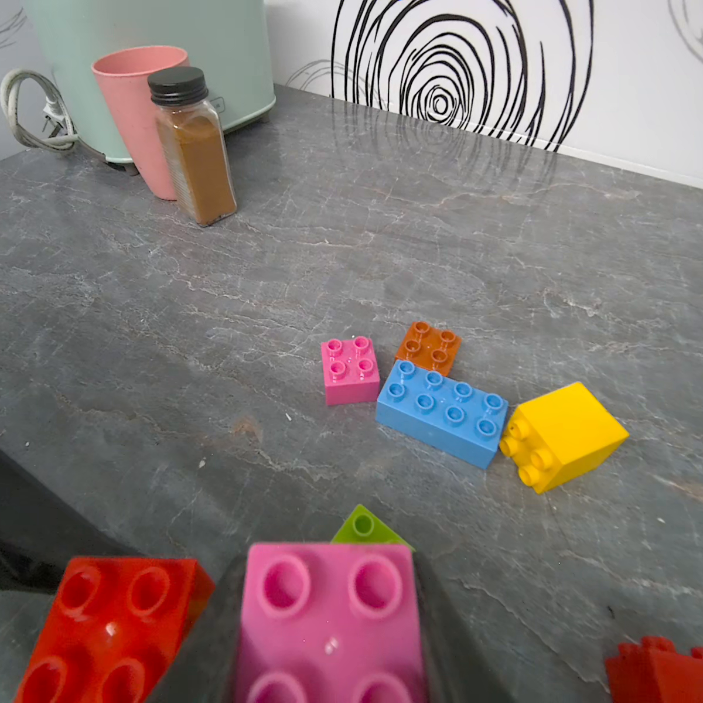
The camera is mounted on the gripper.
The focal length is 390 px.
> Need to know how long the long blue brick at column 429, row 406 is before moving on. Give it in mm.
62 millimetres
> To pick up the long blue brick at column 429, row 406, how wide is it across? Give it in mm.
34 millimetres
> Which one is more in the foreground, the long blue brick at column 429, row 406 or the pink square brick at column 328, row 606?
The pink square brick
